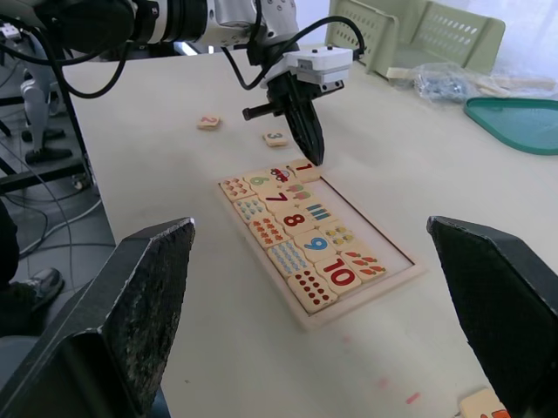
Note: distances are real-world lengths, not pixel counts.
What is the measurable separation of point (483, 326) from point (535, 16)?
86.1 cm

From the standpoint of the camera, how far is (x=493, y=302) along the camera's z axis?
0.072m

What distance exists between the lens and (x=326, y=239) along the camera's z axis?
0.317m

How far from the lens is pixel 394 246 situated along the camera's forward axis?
1.039 ft

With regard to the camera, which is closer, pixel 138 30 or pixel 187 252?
pixel 187 252

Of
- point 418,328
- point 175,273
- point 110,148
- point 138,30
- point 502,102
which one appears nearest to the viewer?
point 175,273

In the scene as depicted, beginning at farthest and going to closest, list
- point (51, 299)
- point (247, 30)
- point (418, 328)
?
point (51, 299)
point (247, 30)
point (418, 328)

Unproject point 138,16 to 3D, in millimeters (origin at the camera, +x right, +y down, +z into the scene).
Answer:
(-125, -171, 299)

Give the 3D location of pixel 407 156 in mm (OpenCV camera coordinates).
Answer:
(169, -68, 444)

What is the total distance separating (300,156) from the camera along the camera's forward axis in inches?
16.92

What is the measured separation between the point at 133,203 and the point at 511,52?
32.11 inches

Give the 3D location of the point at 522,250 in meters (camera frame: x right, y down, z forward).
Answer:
(0.050, 0.009, 0.069)

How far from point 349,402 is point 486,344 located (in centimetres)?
16.6

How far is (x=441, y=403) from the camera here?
0.701 feet

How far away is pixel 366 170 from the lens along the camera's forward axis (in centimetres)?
41.2

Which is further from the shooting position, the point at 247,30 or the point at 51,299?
the point at 51,299

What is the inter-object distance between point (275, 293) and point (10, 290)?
998 mm

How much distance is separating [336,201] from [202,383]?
21.8cm

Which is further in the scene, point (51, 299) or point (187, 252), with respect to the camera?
point (51, 299)

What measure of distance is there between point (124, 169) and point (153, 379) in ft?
1.193

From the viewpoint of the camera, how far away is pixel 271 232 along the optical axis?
0.320m

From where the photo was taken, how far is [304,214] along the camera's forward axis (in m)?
0.340

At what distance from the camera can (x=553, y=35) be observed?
0.652 m
